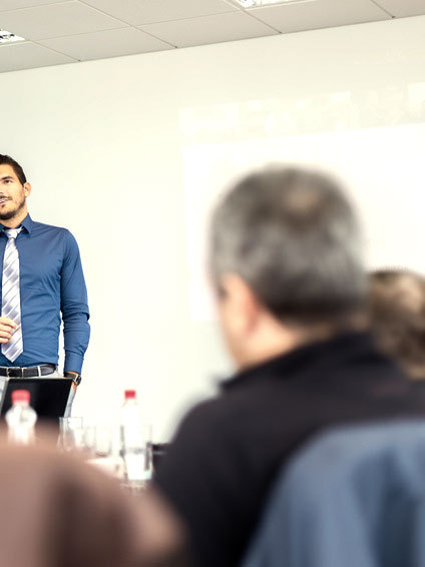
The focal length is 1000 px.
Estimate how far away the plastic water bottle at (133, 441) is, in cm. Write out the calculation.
Edge pixels: (127, 388), (140, 483)
Real span ≈ 26.2 cm
Apparent span = √((140 - 127)² + (483 - 388)²) = 96 px
Distance = focal length · real span / apparent span = 1000 · 26.2 / 96 = 272.9 cm
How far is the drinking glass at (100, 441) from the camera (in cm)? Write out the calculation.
Edge pixels: (98, 424), (98, 457)
Real span ≈ 8.8 cm
Apparent span = 457 - 424 = 33 px
Distance = focal length · real span / apparent span = 1000 · 8.8 / 33 = 266.7 cm
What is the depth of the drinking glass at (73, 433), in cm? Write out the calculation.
Edge pixels: (72, 416), (72, 449)
Real span ≈ 8.9 cm
Apparent span = 449 - 416 = 33 px
Distance = focal length · real span / apparent span = 1000 · 8.9 / 33 = 269.7 cm
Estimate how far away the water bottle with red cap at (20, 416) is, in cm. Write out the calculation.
Edge pixels: (21, 389), (21, 443)
Real span ≈ 14.6 cm
Apparent span = 443 - 389 = 54 px
Distance = focal length · real span / apparent span = 1000 · 14.6 / 54 = 270.4 cm
